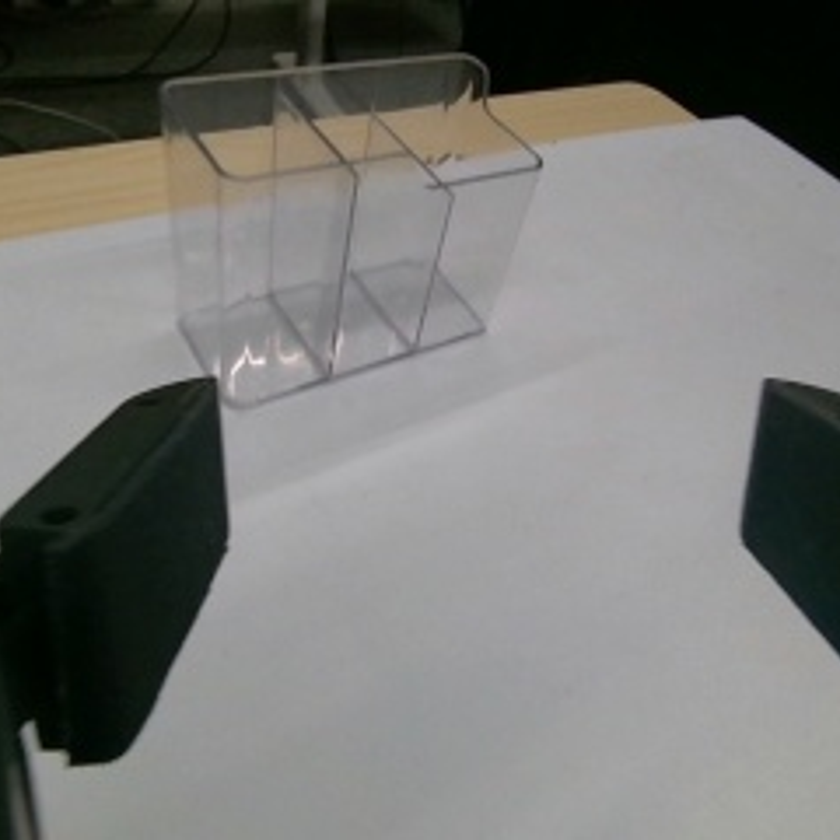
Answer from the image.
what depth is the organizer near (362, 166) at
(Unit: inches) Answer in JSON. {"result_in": 9.4}
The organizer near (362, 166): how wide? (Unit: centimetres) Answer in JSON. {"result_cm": 13.1}
